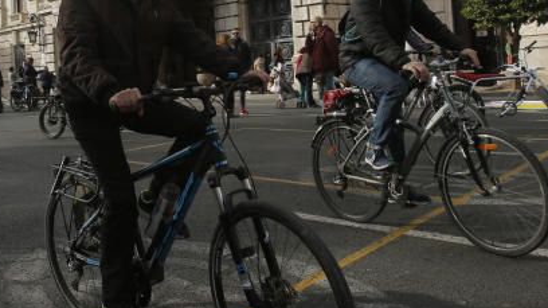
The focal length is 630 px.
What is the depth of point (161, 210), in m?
2.96
